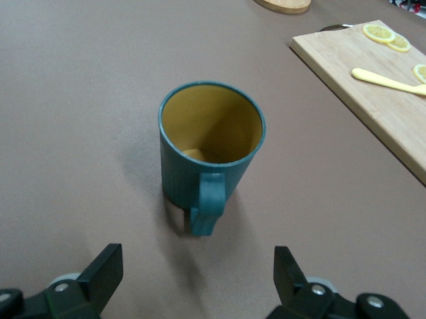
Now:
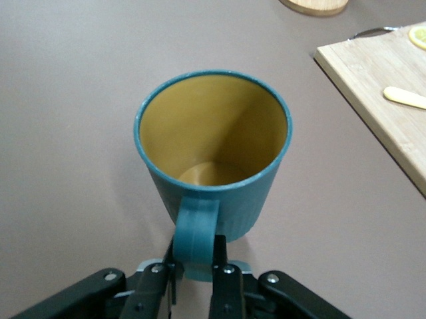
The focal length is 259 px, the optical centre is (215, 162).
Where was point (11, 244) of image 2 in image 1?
[24, 214]
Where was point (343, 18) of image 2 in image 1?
[308, 16]
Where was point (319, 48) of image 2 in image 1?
[294, 38]
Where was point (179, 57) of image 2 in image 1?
[170, 43]
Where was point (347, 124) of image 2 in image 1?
[325, 99]
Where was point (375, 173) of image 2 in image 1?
[354, 137]
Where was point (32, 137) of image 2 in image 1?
[32, 114]
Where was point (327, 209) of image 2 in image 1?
[320, 167]
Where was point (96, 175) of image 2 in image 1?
[105, 146]
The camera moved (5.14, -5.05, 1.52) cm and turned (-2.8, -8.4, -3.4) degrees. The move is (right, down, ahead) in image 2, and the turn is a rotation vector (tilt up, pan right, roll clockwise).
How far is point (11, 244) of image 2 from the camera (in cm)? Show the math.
In image 1: (24, 214)
Lens distortion: small
With the camera's turn undone = (24, 214) rotated by (2.8, 8.4, 3.4) degrees = (76, 188)
Parallax in x = 76 - 11 = 65 px
Pixels from centre = 76 - 215 = -139 px
Depth = (focal length * move right - pixels from centre * move ahead) / parallax = (259 * 5.14 - (-139) * 1.52) / 65 = (1331.26 - (-211.28)) / 65 = 1542.54 / 65 = 23.7 cm
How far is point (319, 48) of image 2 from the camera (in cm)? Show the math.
In image 1: (294, 38)
Lens distortion: small
With the camera's turn undone = (294, 38) rotated by (2.8, 8.4, 3.4) degrees = (349, 20)
Parallax in x = 349 - 319 = 30 px
Pixels from centre = 349 - 215 = 134 px
Depth = (focal length * move right - pixels from centre * move ahead) / parallax = (259 * 5.14 - 134 * 1.52) / 30 = (1331.26 - 203.68) / 30 = 1127.58 / 30 = 37.6 cm
